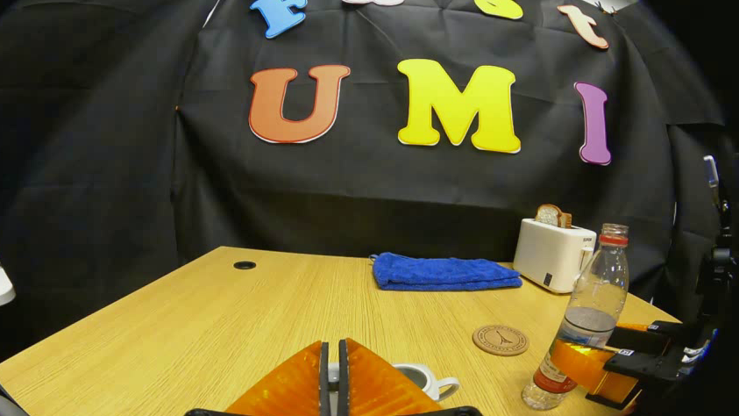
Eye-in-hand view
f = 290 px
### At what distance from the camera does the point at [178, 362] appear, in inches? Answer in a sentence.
From the viewpoint of this photo, the point at [178, 362] is 7.7 inches away.

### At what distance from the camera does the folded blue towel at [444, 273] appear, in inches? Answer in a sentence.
From the viewpoint of this photo, the folded blue towel at [444, 273] is 21.8 inches away.

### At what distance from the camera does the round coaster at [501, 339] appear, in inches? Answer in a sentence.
From the viewpoint of this photo, the round coaster at [501, 339] is 12.5 inches away.

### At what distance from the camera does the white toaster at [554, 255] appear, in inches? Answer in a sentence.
From the viewpoint of this photo, the white toaster at [554, 255] is 19.4 inches away.

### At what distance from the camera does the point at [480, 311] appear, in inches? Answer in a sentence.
From the viewpoint of this photo, the point at [480, 311] is 16.7 inches away.

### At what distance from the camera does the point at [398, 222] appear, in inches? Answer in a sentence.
From the viewpoint of this photo, the point at [398, 222] is 28.1 inches away.

